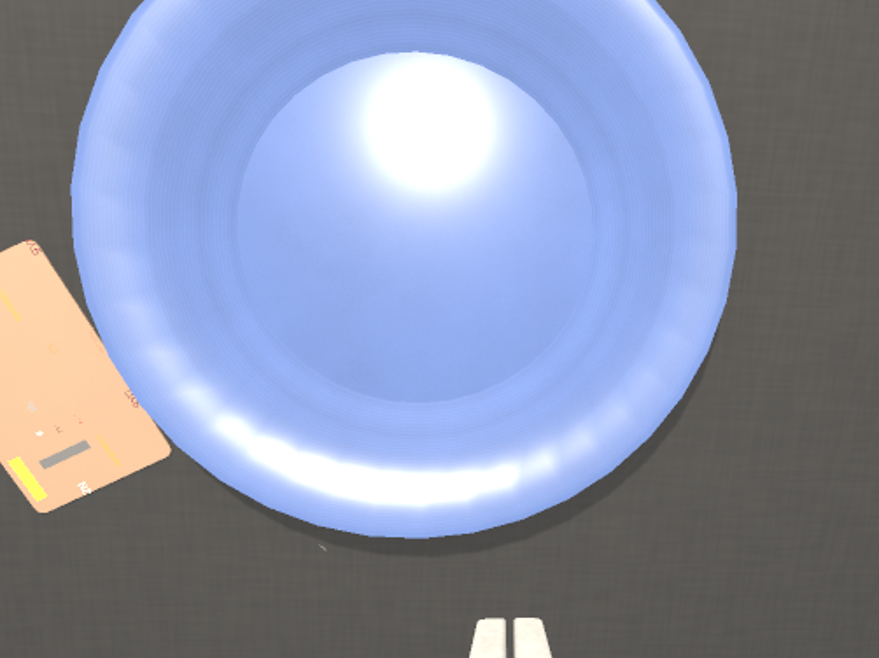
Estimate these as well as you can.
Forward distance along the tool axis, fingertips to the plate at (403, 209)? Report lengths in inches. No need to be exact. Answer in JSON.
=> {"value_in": 7}
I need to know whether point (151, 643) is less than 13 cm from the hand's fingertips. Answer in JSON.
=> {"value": false}
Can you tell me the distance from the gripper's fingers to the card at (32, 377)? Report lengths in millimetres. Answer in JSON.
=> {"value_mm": 236}
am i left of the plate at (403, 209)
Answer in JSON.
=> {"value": false}
